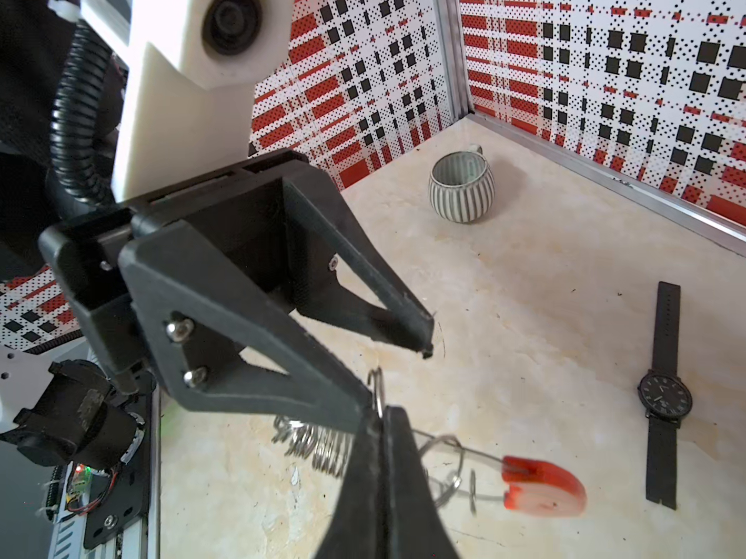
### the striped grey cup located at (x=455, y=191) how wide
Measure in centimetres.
Just about 9.6 cm.

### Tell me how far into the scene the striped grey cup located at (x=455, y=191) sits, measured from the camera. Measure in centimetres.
Estimated at 51.5 cm.

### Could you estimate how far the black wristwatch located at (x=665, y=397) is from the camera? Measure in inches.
Close to 13.1 in.

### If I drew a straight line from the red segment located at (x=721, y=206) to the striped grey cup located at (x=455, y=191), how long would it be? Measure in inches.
Looks like 13.7 in.

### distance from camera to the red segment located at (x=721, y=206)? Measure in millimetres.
The camera is 469 mm from the red segment located at (x=721, y=206).

